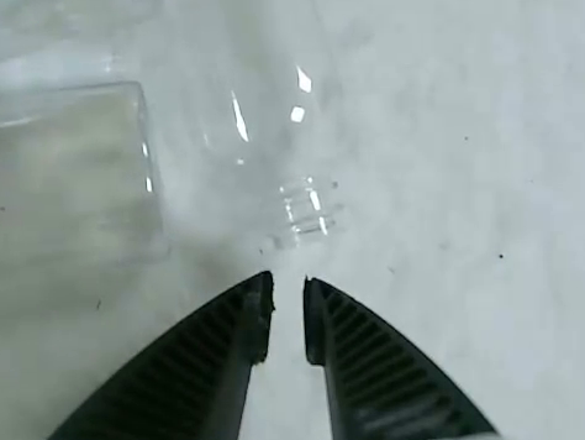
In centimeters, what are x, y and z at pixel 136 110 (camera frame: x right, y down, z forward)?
(-4.3, -3.0, 15.3)

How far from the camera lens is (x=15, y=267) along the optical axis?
142 mm

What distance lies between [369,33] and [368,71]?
0.01 m

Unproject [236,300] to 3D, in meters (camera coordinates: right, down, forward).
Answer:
(-0.012, 0.018, 0.122)

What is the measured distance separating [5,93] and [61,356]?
6.9 centimetres

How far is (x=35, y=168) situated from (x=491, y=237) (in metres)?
0.13

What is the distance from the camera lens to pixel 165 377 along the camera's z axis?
0.316 ft

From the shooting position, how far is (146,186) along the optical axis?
0.497ft

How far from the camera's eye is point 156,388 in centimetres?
9.4

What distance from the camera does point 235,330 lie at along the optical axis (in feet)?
0.37

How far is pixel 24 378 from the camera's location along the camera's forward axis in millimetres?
139

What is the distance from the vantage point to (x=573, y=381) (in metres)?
0.17

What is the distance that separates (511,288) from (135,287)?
4.43 inches

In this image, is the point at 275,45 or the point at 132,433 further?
the point at 275,45

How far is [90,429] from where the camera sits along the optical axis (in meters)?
0.08

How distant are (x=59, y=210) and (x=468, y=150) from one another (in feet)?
0.40

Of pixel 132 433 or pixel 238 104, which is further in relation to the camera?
pixel 238 104

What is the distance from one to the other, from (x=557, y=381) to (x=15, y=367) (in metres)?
0.15

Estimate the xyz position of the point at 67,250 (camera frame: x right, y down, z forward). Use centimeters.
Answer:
(-5.8, 0.8, 14.5)

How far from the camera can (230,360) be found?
104 millimetres
